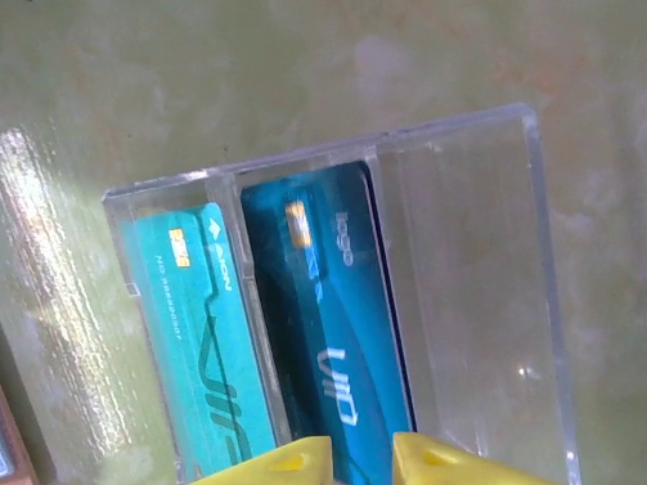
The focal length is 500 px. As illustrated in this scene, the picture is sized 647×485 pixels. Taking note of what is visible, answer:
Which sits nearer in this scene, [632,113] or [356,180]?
[356,180]

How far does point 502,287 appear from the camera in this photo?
168mm

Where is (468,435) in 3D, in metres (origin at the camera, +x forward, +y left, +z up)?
(0.174, -0.052, -0.069)

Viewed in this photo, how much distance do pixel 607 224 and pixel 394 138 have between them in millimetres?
78

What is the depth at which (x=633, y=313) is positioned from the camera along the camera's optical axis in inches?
6.53

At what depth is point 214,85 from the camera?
166 millimetres

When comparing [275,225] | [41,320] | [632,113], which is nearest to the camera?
[275,225]

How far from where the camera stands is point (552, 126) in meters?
0.161

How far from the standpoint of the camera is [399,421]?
11.7 cm

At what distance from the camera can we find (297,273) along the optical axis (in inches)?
5.21

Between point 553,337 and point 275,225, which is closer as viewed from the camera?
point 275,225

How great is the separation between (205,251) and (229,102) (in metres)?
0.058

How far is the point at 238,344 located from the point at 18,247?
3.82 inches

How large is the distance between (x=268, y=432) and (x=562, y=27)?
0.152 meters

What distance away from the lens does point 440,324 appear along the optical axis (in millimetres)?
170

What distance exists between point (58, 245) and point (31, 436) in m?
0.072

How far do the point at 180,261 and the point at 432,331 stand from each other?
0.283ft

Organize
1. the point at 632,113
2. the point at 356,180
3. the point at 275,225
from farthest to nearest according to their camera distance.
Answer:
the point at 632,113
the point at 275,225
the point at 356,180

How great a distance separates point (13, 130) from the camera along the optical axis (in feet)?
0.564

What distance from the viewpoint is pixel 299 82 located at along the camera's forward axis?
0.164 m

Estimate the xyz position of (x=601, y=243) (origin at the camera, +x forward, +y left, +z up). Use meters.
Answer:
(0.164, -0.094, 0.000)

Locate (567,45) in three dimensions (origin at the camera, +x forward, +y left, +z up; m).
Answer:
(0.157, -0.078, 0.063)

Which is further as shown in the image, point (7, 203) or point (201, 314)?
point (7, 203)
